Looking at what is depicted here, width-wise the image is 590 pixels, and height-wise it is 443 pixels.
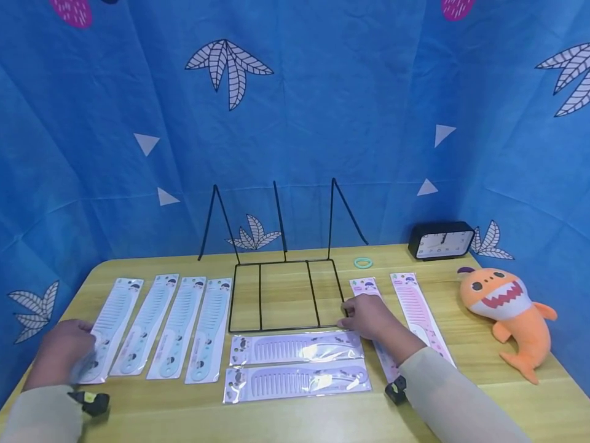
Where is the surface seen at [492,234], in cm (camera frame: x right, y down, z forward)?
(48.9, 3.5, 73.7)

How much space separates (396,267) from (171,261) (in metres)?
0.599

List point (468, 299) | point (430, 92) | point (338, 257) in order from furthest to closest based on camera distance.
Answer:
1. point (338, 257)
2. point (468, 299)
3. point (430, 92)

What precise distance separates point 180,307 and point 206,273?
118 millimetres

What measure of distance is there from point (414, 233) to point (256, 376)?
0.527m

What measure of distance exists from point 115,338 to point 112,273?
219 mm

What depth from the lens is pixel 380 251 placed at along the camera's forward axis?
0.821 meters

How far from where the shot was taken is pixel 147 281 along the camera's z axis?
74.9 cm

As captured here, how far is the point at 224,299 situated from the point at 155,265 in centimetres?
24.4

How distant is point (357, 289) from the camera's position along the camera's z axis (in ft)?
2.341

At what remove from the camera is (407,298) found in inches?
27.04

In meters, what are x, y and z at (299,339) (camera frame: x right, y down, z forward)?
(0.008, 0.267, 0.607)

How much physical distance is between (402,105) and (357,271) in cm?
43.3

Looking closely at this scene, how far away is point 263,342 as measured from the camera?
0.604 m

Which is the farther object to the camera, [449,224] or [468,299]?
[449,224]

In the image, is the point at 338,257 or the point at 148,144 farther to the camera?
the point at 338,257

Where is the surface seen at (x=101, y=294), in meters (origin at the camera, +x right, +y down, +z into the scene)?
(-0.458, 0.191, 0.707)

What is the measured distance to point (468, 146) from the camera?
65.9 centimetres

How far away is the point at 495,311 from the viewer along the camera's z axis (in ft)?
1.954

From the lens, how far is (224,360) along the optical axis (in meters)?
0.574

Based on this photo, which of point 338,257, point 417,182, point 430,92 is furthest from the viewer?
point 338,257

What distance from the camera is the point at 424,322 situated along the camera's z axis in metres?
0.635
